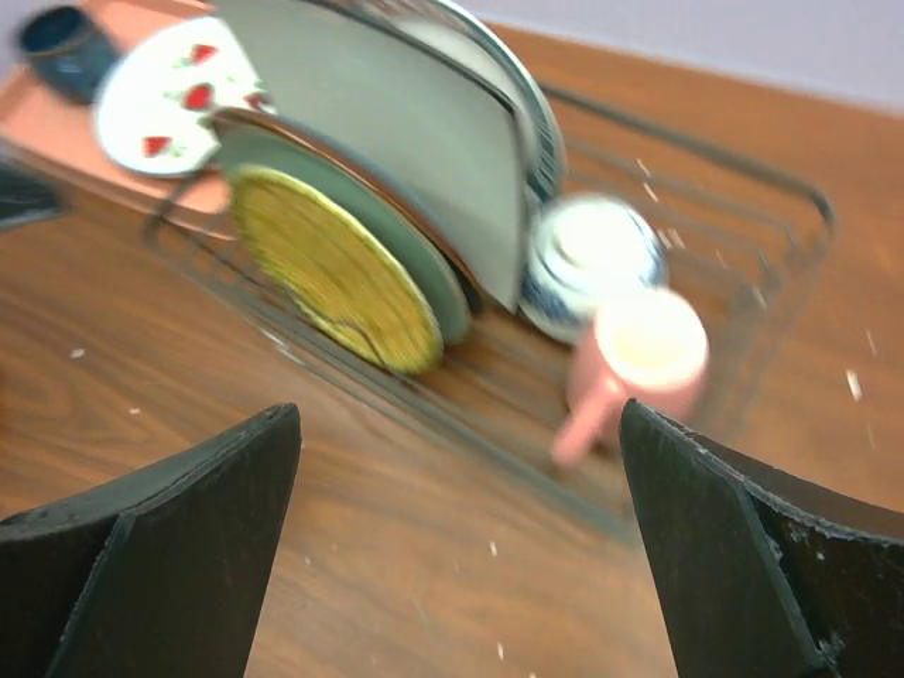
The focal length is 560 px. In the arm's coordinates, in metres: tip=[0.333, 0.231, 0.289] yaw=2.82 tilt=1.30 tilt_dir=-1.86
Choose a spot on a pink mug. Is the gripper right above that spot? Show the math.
Pink mug: pixel (641, 349)
Where the gripper would land: (513, 528)
Offset right in the picture: about 0.080 m
Offset up in the picture: about 0.077 m
Picture right, in the arm's axes = (cos(yaw), sin(yaw)) = (cos(2.82), sin(2.82)) = (-0.949, 0.316)
Picture up, in the arm's axes = (-sin(yaw), cos(yaw)) = (-0.316, -0.949)
Move = offset right * picture right + offset up * picture up = 0.080 * (-0.949, 0.316) + 0.077 * (-0.316, -0.949) = (-0.100, -0.048) m
New position = tip + move = (0.333, 0.231) + (-0.100, -0.048) = (0.233, 0.183) m
Length of the move = sqrt((-0.100)^2 + (-0.048)^2) = 0.111 m
Lined up (within 0.02 m)? 0.111 >= 0.02, so no
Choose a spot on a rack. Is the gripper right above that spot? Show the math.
Rack: pixel (745, 229)
Where the gripper would land: (513, 528)
Offset right in the picture: about 0.203 m
Offset up in the picture: about 0.235 m
Picture right, in the arm's axes = (cos(yaw), sin(yaw)) = (cos(2.82), sin(2.82)) = (-0.949, 0.316)
Picture up, in the arm's axes = (-sin(yaw), cos(yaw)) = (-0.316, -0.949)
Move = offset right * picture right + offset up * picture up = 0.203 * (-0.949, 0.316) + 0.235 * (-0.316, -0.949) = (-0.267, -0.159) m
New position = tip + move = (0.333, 0.231) + (-0.267, -0.159) = (0.066, 0.072) m
Length of the move = sqrt((-0.267)^2 + (-0.159)^2) = 0.311 m
Lined up (within 0.02 m)? 0.311 >= 0.02, so no
